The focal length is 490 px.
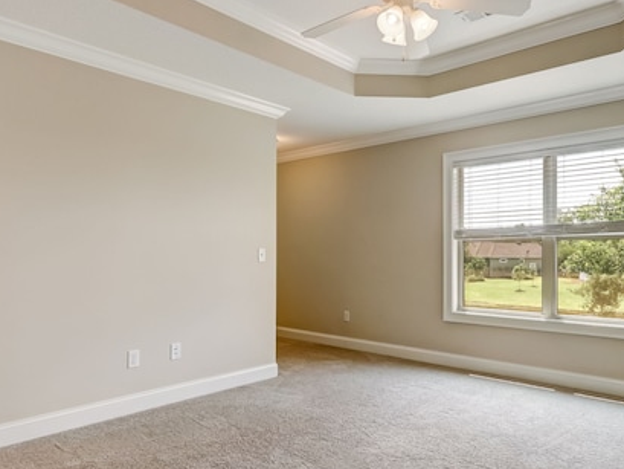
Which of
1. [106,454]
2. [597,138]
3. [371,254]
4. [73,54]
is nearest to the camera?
[106,454]

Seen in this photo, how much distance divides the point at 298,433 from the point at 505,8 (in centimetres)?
269

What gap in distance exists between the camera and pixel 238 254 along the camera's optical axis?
434 centimetres

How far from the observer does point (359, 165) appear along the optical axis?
5677mm

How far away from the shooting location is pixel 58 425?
3169mm

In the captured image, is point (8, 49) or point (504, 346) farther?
point (504, 346)

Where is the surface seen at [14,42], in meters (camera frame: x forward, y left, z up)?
(3.08, 1.75, 1.13)

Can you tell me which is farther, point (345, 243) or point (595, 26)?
point (345, 243)

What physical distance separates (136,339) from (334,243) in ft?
9.36

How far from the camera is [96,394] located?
3.38m

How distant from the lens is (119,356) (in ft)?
11.5

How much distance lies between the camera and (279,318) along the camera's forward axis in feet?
21.7

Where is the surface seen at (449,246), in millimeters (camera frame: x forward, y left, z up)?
(4863, -1416, -128)

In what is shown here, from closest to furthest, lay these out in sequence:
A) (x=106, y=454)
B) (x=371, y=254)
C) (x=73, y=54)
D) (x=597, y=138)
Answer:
(x=106, y=454)
(x=73, y=54)
(x=597, y=138)
(x=371, y=254)

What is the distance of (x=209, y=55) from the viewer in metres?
3.37

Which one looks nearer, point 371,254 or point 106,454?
point 106,454

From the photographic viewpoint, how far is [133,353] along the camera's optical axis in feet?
11.8

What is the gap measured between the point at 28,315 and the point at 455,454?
269cm

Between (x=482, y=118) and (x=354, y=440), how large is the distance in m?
3.20

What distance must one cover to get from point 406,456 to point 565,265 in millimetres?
2469

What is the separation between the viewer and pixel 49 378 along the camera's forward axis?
317cm

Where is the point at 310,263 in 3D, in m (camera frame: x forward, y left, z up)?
(6.21, 0.00, -0.38)

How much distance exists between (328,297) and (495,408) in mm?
2825
